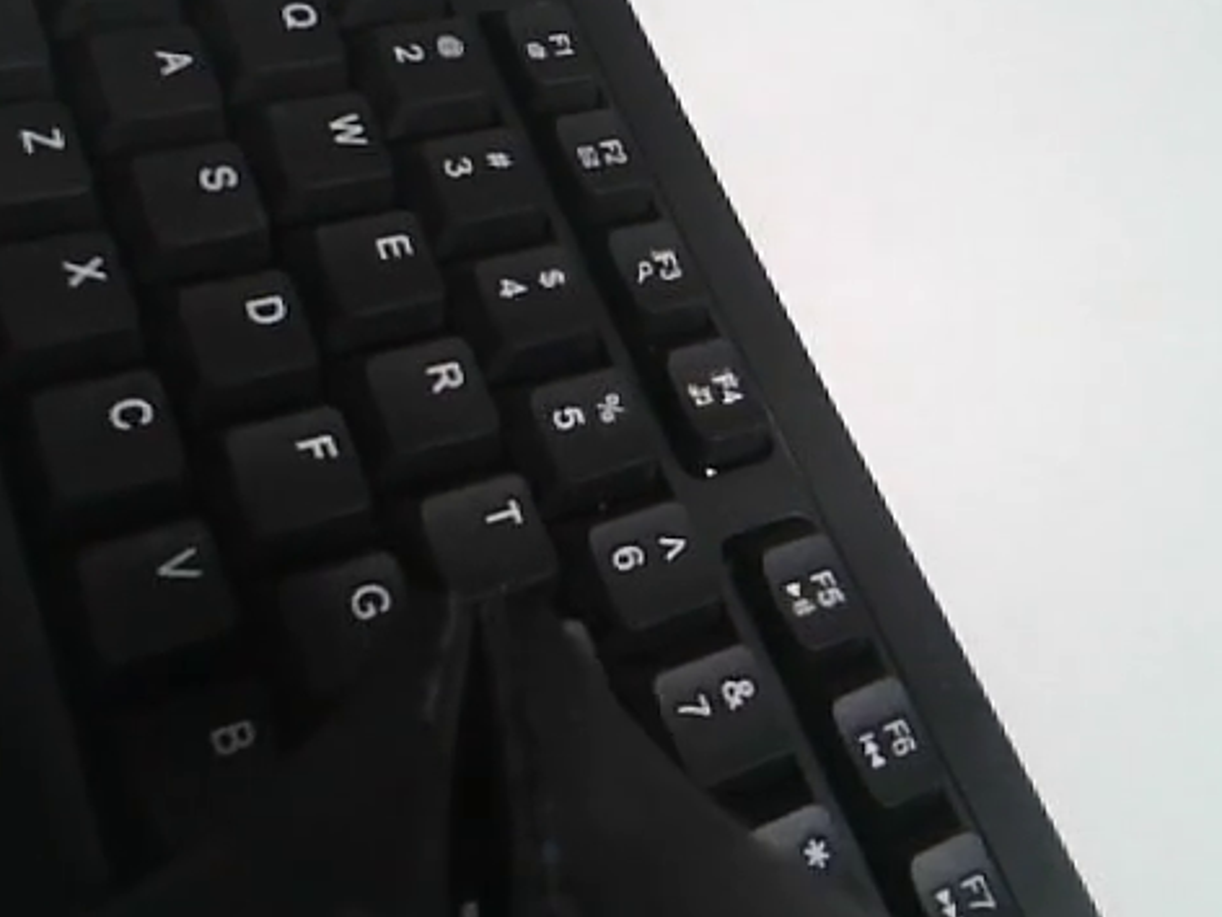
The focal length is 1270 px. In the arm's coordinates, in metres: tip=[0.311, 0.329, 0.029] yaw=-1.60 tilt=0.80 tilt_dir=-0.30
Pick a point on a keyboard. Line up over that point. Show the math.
Keyboard: at (190, 239)
Going straight down, the gripper lands at: (419, 776)
Gap right in the image ≈ -0.030 m
Gap up in the image ≈ 0.061 m
Image right, in the arm's axes = (cos(yaw), sin(yaw)) = (cos(-1.60), sin(-1.60)) = (-0.029, -1.000)
Image up, in the arm's axes = (-sin(yaw), cos(yaw)) = (1.000, -0.029)
Move = gap right * image right + gap up * image up = -0.030 * (-0.029, -1.000) + 0.061 * (1.000, -0.029) = (0.062, 0.028) m
Target = tip + move = (0.311, 0.329) + (0.062, 0.028) = (0.373, 0.357) m
Distance to move = sqrt(0.062^2 + 0.028^2) = 0.068 m
Lined up before the move (within 0.02 m)? 0.068 >= 0.02, so no
